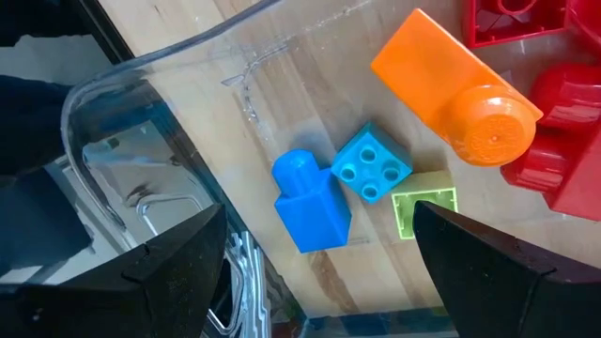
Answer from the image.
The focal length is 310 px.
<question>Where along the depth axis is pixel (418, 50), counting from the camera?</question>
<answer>12.5 centimetres.</answer>
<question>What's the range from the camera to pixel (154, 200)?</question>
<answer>26.4 centimetres.</answer>
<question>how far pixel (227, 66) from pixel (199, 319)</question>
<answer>14.6 centimetres.</answer>
